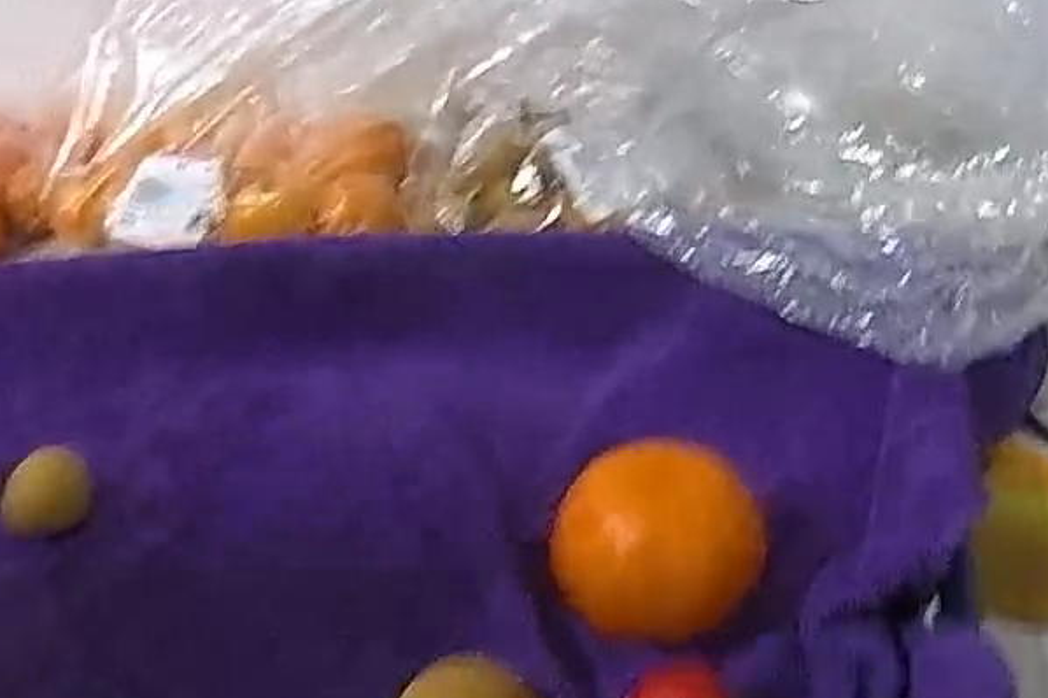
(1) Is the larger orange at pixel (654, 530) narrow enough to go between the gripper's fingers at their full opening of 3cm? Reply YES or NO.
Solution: NO
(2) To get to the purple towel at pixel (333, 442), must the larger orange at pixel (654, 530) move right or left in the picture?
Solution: Left
